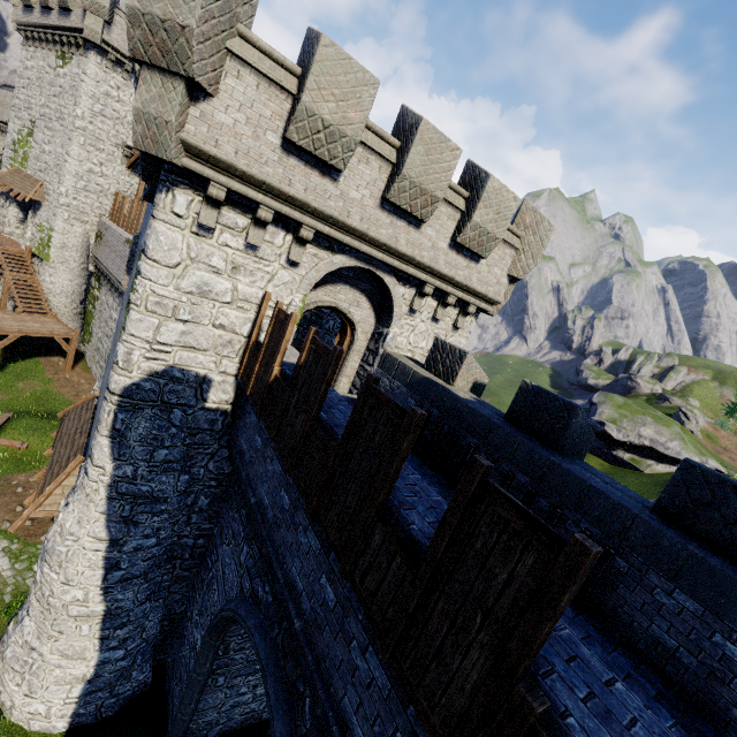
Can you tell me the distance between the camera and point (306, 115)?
7.01m

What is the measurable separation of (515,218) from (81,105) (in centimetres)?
2841

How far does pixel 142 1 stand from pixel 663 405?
226 ft

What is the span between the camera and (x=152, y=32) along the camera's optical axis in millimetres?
5961

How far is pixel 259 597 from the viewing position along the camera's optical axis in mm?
7484

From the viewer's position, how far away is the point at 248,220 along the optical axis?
317 inches

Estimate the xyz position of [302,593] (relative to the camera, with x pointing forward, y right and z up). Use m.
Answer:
(5.40, -0.97, -3.30)

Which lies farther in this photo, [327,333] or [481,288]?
[327,333]

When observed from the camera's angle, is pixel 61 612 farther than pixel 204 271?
Yes

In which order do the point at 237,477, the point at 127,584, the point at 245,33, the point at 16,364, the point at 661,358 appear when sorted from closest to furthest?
the point at 245,33
the point at 237,477
the point at 127,584
the point at 16,364
the point at 661,358

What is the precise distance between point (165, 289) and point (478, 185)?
8148mm

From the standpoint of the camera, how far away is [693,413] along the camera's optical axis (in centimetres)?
5034

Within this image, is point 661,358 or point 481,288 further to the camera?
point 661,358

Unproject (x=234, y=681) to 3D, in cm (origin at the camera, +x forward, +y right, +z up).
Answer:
(994, -362, -843)

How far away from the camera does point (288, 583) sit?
18.9 ft

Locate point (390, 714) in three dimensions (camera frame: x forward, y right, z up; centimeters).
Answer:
(371, 23, -348)

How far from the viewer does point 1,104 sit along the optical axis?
33375 millimetres

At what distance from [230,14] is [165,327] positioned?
5.80 meters

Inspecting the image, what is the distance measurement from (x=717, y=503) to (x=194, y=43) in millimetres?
10448

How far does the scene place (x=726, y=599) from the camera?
14.8 feet

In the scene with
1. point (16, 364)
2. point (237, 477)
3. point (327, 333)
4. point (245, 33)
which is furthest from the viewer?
point (16, 364)

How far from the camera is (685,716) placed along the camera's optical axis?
4.41 m

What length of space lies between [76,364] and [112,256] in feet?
26.9
